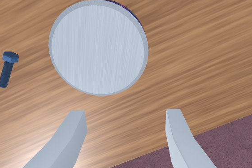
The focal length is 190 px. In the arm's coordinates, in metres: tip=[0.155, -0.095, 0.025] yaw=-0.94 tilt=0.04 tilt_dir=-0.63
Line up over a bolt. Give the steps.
Bolt: pixel (7, 67)
Going straight down, the gripper lands at: (127, 88)
Error right in the picture ≈ -0.118 m
Error up in the picture ≈ 0.014 m
Picture right, in the arm's axes = (cos(yaw), sin(yaw)) = (cos(-0.94), sin(-0.94)) = (0.590, -0.808)
Picture up, in the arm's axes = (-sin(yaw), cos(yaw)) = (0.808, 0.590)
Move = error right · picture right + error up · picture up = -0.118 · (0.590, -0.808) + 0.014 · (0.808, 0.590) = (-0.058, 0.104) m
Target = tip + move = (0.155, -0.095) + (-0.058, 0.104) = (0.097, 0.009) m
Distance to move = √((-0.058)² + 0.104²) = 0.119 m
Lined up to begin with (within 0.02 m)? 0.119 ≥ 0.02, so no
